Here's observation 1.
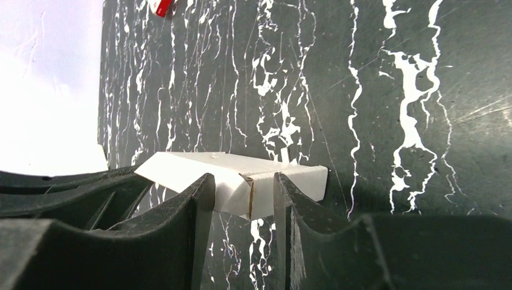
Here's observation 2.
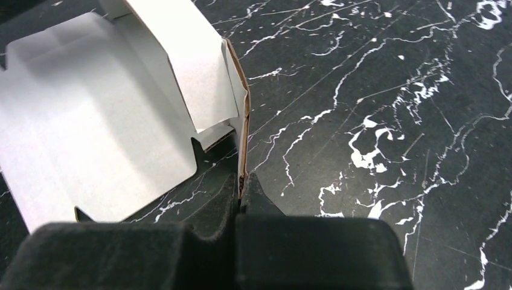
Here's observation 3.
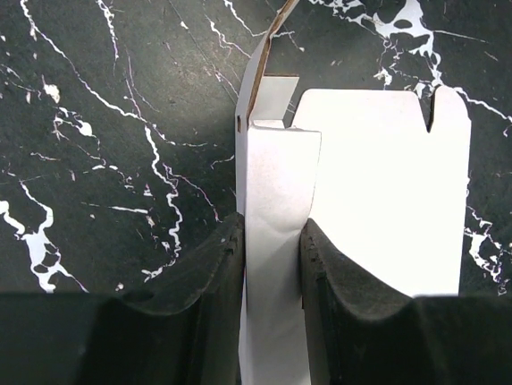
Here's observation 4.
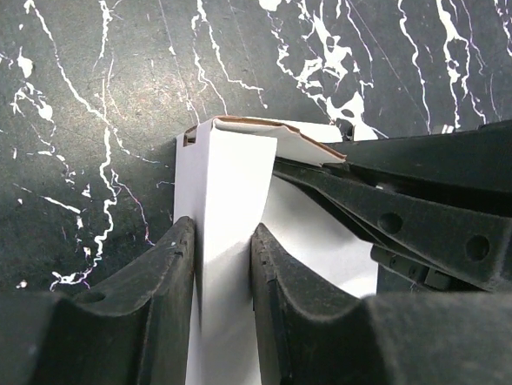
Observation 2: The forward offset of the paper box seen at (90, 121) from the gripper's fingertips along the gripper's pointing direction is 4.4 centimetres.
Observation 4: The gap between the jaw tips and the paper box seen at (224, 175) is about 3.1 centimetres.
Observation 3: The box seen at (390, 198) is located 9.0 centimetres from the end effector's fingertips.
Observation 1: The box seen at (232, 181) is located 0.7 centimetres from the end effector's fingertips.
